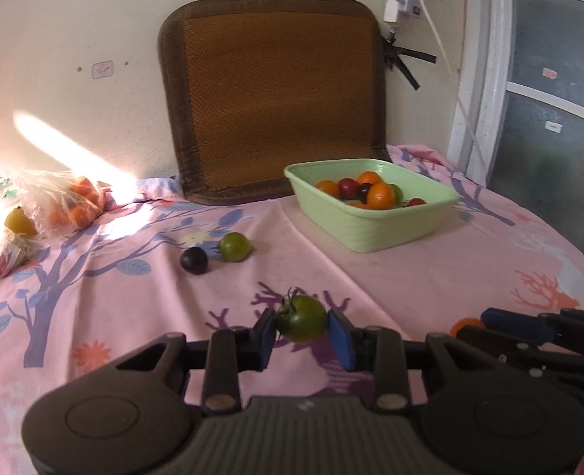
Taking the surface at x=350, y=228 as the reference, the surface at x=379, y=92 is farther away by 21.4 cm.
Between the surface at x=358, y=196 and the surface at x=424, y=347, the lens is nearest to the surface at x=424, y=347.
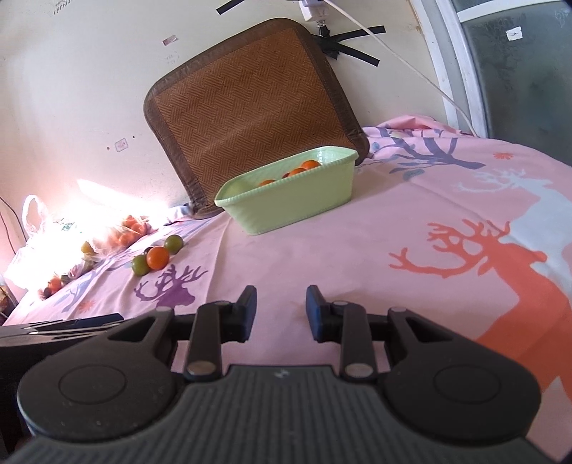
Taking the surface at x=476, y=174 as the reference, the surface at x=121, y=193 is farther away by 32.0 cm.
Between the surface at x=439, y=257 and the surface at x=245, y=185, the lens is nearest to the surface at x=439, y=257.
